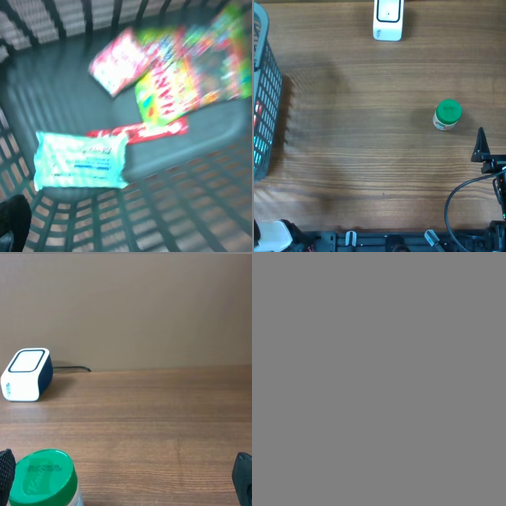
- How much distance separates the camera from the pale blue packet seen at (82,161), in centimetres? Leave out the unit.
= 32.5
- Estimate how far from the lens the small red pack seen at (120,61) is. Report lengths in centimetres. Leave out the unit.
= 30.7
- Is pixel (24,227) farther from the camera than the red bar seen at (140,131), or is it the other way around?
= red bar seen at (140,131)
- What's the as-the-crow-flies distance from the small red pack seen at (120,61) to the pale blue packet seen at (82,161), in centimetres? Leave out the unit.
= 14.6
- Depth order question: does pixel (246,187) come after pixel (237,32) going away from the camera? (Y/N)
= N.
- Can you see whether pixel (2,24) or pixel (167,117) is farther from the camera?
= pixel (167,117)
- I need to know: is pixel (98,76) over 20 cm from the camera? (Y/N)
= Y.
- How far is pixel (237,32) from the red bar seen at (140,131), in centimetres? Leave out the unit.
= 20.2
